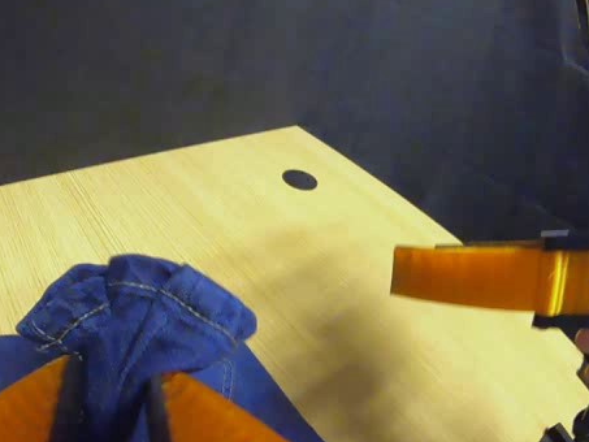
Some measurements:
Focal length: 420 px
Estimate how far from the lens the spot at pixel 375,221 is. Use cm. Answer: 58.3 centimetres.
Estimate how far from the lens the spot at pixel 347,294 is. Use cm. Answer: 44.1 centimetres.
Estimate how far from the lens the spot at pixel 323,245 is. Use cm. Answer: 49.3 centimetres.
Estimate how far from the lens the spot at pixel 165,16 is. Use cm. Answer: 34.4 centimetres.
